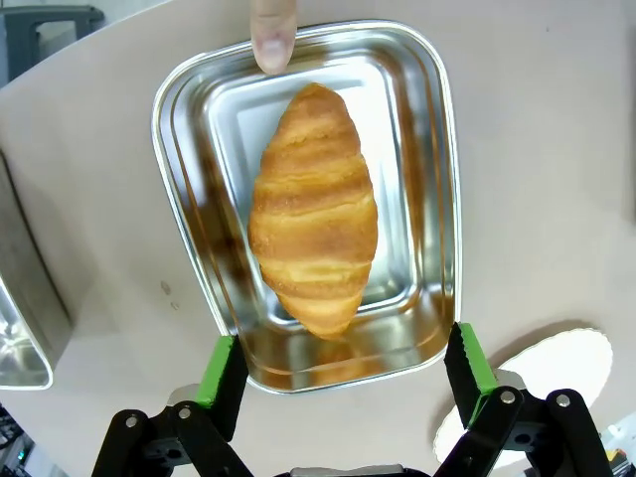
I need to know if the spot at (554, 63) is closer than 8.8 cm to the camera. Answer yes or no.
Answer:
No
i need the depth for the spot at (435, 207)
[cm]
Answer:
18.2
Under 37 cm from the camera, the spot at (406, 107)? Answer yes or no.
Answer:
Yes
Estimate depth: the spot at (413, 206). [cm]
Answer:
20.0
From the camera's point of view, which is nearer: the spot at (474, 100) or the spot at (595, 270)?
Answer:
spot at (474, 100)
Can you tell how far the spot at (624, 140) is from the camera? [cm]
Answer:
19.6
